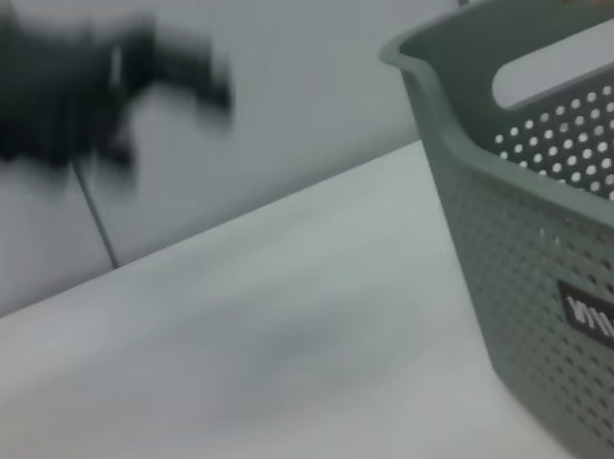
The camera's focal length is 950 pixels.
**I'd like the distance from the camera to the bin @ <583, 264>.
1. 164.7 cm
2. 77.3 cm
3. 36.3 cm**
3

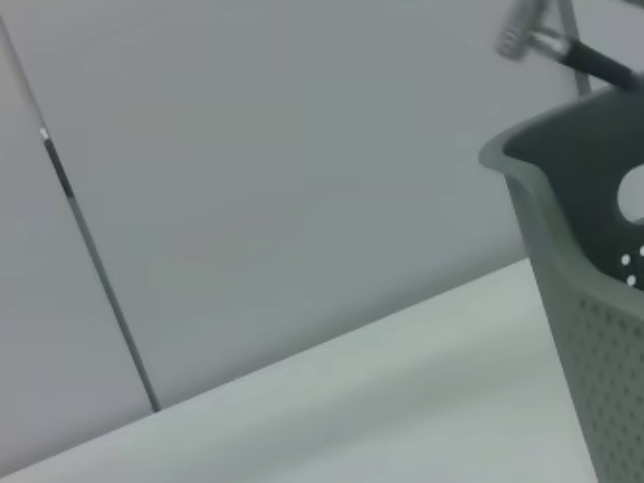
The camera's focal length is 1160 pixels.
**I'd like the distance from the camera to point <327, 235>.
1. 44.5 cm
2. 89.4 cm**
2

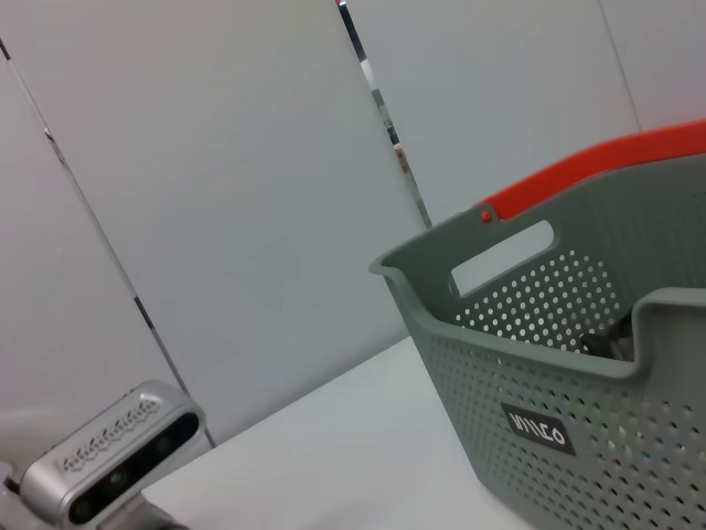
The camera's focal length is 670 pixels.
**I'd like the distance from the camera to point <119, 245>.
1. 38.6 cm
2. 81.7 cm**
2

